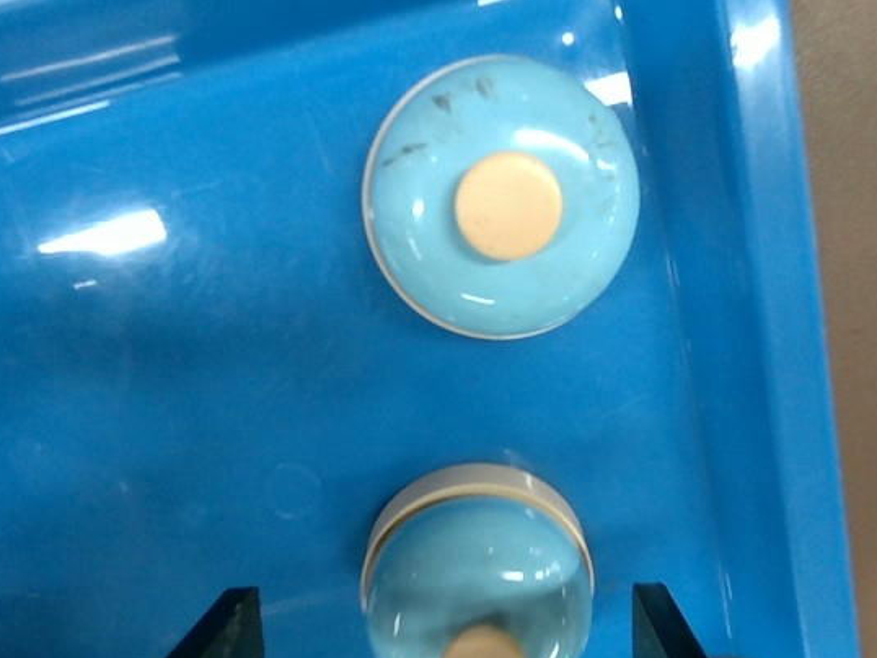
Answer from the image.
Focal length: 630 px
sideways and up-down gripper shift to the blue tray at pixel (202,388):
Left: 65 mm and up: 53 mm
depth to the blue tray:
169 mm
